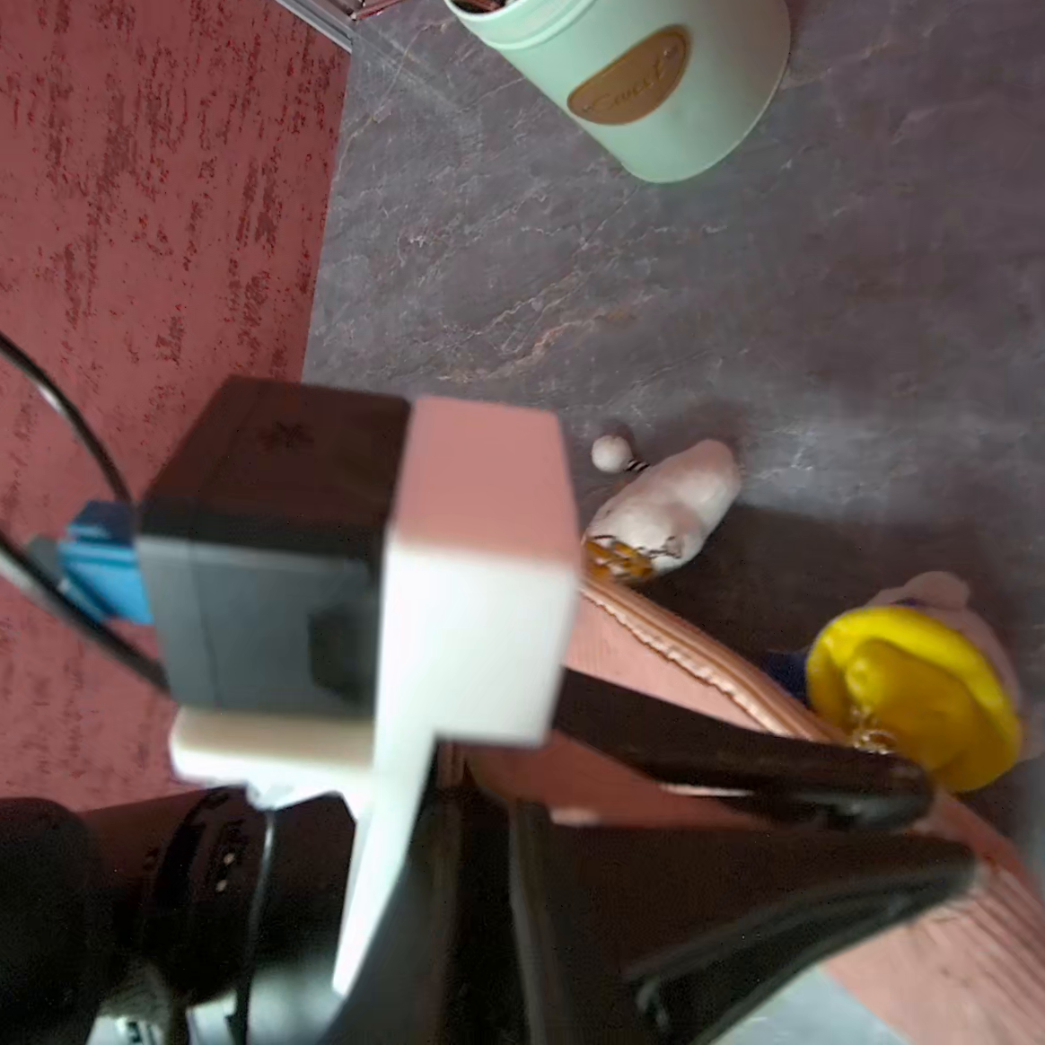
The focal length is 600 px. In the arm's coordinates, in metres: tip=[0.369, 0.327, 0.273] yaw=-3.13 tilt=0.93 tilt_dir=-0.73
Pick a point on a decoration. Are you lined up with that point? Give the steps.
Decoration: pixel (671, 503)
Going straight down, the gripper lands at: (480, 839)
Offset right in the image ≈ -0.079 m (as if seen from straight overhead; perspective puts the point's pixel right of the landing spot)
Offset up in the image ≈ 0.072 m
Image right, in the arm's axes = (cos(yaw), sin(yaw)) = (cos(-3.13), sin(-3.13)) = (-1.000, -0.012)
Image up, in the arm's axes = (-sin(yaw), cos(yaw)) = (0.012, -1.000)
Move = offset right × image right + offset up × image up = -0.079 × (-1.000, -0.012) + 0.072 × (0.012, -1.000) = (0.080, -0.071) m
Target = tip + move = (0.369, 0.327) + (0.080, -0.071) = (0.449, 0.256) m
Length of the move = √(0.080² + (-0.071)²) = 0.107 m
Lined up (within 0.02 m)? 0.107 ≥ 0.02, so no
